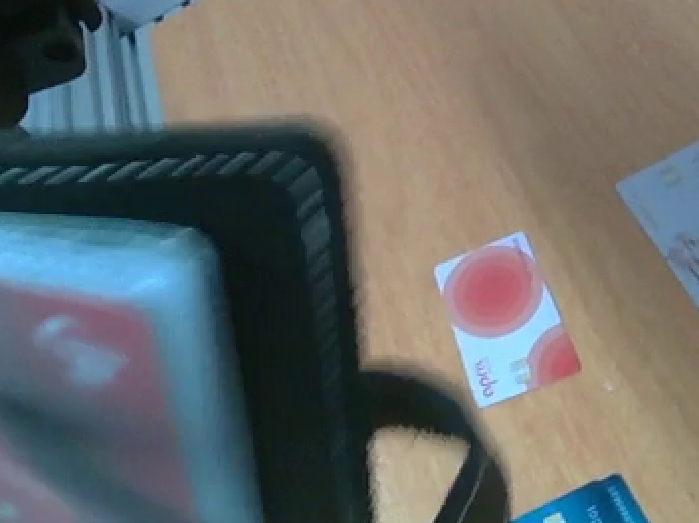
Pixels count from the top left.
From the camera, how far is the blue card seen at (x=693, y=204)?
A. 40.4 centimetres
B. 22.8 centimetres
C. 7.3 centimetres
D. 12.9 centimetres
A
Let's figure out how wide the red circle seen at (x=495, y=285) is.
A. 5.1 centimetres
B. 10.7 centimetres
A
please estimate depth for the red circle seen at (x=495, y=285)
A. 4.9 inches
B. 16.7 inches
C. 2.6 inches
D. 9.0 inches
B
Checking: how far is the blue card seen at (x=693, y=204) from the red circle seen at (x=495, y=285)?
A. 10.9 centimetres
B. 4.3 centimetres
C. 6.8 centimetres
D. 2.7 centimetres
A
